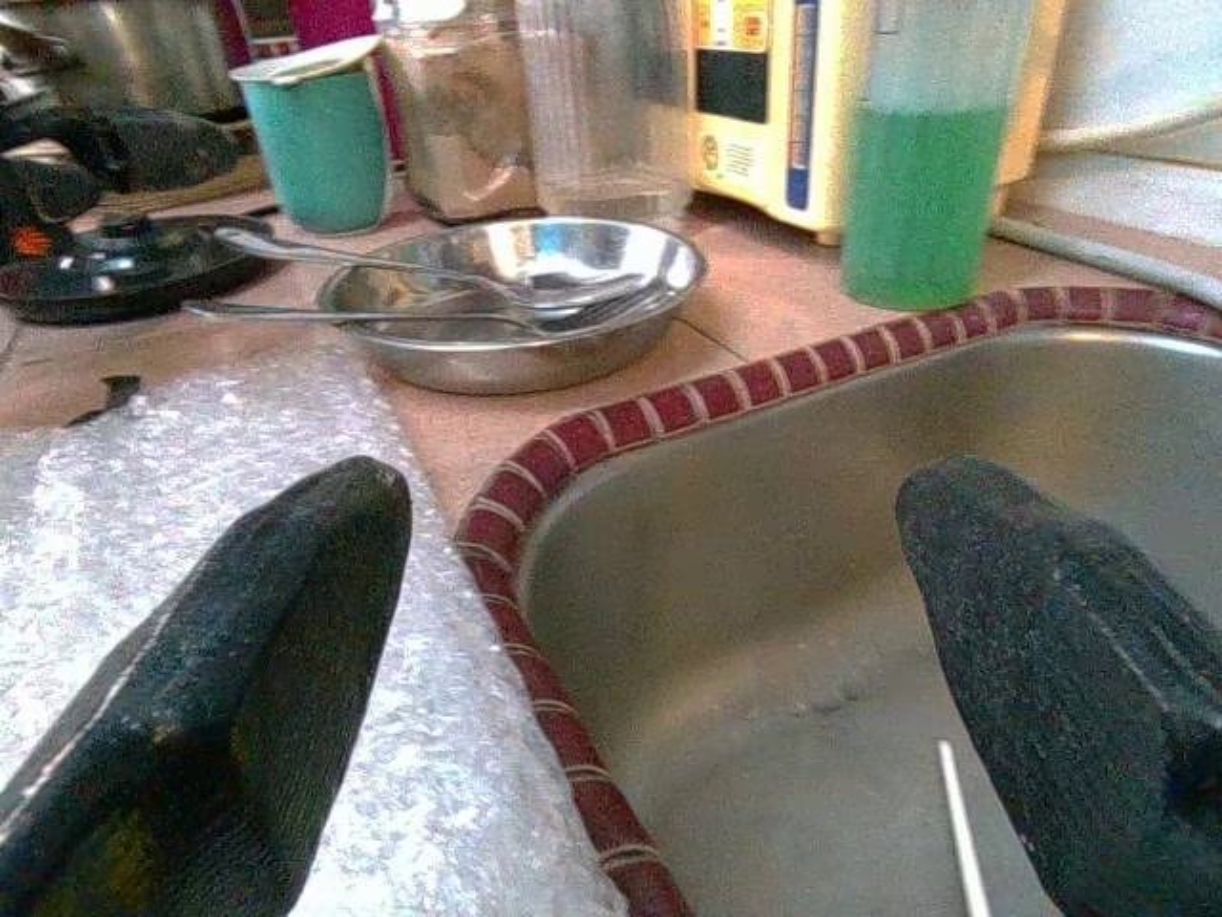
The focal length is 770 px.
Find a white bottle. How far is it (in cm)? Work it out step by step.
Position in the image: (608, 106)
Edges: (529, 110), (688, 110)
Span in pixels = 688 - 529 = 159 px
True span ≈ 8.9 cm
Depth = focal length · true span / span in pixels = 770 · 8.9 / 159 = 43.1 cm
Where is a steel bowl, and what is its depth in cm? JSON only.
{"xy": [464, 354], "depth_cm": 26.8}
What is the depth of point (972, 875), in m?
0.278
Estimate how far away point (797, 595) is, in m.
0.344
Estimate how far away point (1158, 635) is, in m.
0.061
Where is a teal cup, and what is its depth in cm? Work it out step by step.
Position in the image: (312, 100)
Edges: (264, 158), (385, 128)
Span in pixels = √((385 - 264)² + (158 - 128)²) = 125 px
True span ≈ 7.8 cm
Depth = focal length · true span / span in pixels = 770 · 7.8 / 125 = 48.0 cm
